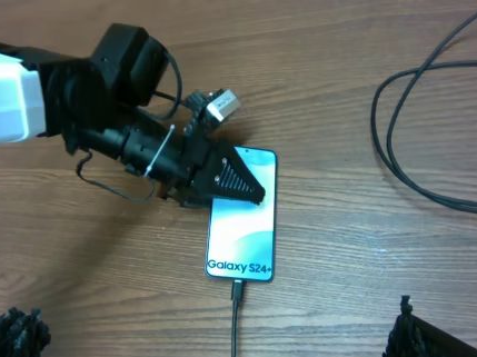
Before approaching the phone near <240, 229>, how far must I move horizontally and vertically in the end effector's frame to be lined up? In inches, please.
1.0 inches to the right and 5.3 inches down
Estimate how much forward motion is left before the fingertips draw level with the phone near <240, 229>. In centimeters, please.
29.4 centimeters
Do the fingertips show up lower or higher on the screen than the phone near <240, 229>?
lower
